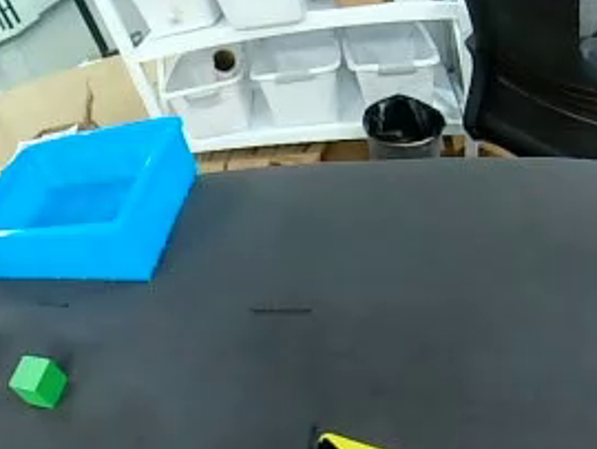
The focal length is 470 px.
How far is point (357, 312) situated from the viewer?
33.4cm

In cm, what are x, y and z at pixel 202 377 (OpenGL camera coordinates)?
(-6.6, -10.8, -31.4)

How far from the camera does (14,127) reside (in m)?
2.601

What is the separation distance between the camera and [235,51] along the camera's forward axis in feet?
4.728

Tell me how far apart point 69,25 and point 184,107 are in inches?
92.37

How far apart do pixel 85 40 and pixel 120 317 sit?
11.700 feet

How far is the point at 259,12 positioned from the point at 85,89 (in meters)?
1.940

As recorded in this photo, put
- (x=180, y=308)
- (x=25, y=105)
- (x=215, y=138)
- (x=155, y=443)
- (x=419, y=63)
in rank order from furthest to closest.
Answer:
(x=25, y=105) > (x=215, y=138) > (x=419, y=63) > (x=180, y=308) > (x=155, y=443)

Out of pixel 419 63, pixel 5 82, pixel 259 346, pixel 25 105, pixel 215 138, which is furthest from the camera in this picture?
pixel 5 82

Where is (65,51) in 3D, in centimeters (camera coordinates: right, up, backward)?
(-177.8, 146.3, -327.4)

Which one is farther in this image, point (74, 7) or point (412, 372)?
point (74, 7)

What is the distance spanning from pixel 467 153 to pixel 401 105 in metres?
0.301

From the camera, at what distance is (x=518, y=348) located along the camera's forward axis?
0.942 ft

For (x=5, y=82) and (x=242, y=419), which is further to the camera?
(x=5, y=82)

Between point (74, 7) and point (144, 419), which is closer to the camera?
point (144, 419)

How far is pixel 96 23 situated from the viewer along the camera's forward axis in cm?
308.7

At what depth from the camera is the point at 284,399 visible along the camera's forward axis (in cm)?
29.2

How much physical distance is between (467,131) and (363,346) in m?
0.975

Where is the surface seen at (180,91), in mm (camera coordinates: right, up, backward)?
(-381, 458, -1517)

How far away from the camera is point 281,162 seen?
1660 mm

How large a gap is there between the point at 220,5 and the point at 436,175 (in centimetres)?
125.0

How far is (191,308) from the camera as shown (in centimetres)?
36.3

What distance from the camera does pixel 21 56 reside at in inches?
128.27
